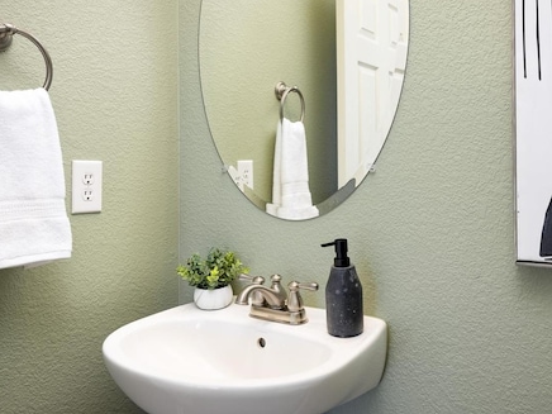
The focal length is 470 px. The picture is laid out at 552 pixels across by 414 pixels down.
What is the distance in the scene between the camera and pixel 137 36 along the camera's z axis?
1.30 metres

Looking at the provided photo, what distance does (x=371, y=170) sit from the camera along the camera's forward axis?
3.45ft

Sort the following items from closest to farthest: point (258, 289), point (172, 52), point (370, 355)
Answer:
point (370, 355) < point (258, 289) < point (172, 52)

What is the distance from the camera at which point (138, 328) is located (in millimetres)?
1120

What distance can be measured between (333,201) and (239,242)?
315mm

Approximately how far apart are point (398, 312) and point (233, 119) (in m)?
0.67

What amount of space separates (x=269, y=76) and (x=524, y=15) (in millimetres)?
629

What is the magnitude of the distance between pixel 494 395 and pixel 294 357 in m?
0.42

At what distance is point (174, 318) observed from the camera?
119cm

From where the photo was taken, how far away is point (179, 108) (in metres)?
1.42

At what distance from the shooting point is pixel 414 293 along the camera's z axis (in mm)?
997

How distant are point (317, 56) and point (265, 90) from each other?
177mm

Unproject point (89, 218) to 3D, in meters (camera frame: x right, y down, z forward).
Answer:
(-0.46, 0.03, 1.22)

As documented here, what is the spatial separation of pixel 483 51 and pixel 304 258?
620 mm

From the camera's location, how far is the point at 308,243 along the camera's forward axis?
1.16 metres

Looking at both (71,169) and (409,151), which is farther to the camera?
(71,169)

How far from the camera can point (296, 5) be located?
117 centimetres

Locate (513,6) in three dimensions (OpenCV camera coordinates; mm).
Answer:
(448, -378, 841)

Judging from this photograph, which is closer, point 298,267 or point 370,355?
point 370,355

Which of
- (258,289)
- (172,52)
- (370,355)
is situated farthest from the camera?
(172,52)

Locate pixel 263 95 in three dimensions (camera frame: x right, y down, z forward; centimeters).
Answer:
(-3, -30, 125)

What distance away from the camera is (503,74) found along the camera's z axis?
875 mm

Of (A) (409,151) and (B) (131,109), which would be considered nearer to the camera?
(A) (409,151)
